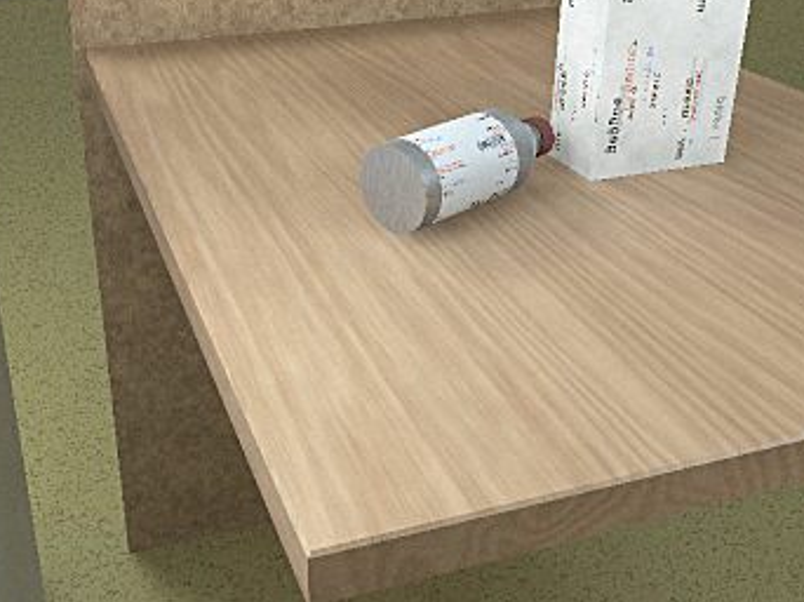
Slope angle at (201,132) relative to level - 0°
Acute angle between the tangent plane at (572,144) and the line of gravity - 0°
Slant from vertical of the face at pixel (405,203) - 0°
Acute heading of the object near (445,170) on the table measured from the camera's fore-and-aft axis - 44°
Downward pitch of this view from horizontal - 29°
